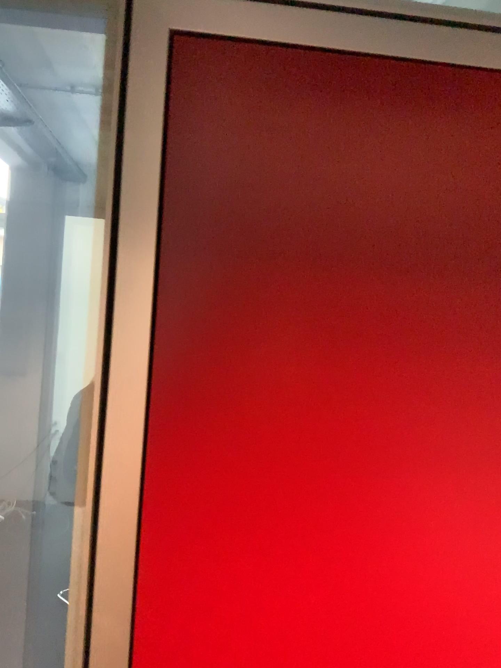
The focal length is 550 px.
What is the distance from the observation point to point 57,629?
10.3 ft

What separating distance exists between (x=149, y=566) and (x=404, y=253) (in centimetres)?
54

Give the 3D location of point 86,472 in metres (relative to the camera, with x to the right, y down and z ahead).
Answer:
(-0.21, 0.19, 0.72)

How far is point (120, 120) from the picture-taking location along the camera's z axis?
720mm

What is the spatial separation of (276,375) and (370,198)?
0.89 ft

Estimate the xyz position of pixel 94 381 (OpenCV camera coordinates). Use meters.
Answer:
(-0.20, 0.07, 0.71)

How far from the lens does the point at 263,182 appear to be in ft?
2.40

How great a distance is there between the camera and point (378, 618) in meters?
0.76

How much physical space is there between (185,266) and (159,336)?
0.10 m

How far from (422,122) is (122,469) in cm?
61

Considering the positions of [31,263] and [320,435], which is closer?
[320,435]

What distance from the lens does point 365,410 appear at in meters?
0.75

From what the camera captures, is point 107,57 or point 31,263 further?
point 31,263

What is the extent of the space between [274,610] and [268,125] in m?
0.65

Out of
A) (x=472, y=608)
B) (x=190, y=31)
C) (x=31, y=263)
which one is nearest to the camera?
(x=190, y=31)

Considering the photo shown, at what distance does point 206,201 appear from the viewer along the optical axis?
28.6 inches

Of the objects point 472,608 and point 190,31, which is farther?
point 472,608

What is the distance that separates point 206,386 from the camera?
0.73 m

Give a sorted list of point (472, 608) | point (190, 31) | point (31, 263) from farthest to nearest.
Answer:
point (31, 263) → point (472, 608) → point (190, 31)

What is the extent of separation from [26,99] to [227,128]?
124 inches

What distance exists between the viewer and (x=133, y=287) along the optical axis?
2.35 feet

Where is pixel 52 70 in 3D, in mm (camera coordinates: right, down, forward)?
(-1059, -1376, 2973)

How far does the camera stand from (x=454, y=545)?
2.51 feet
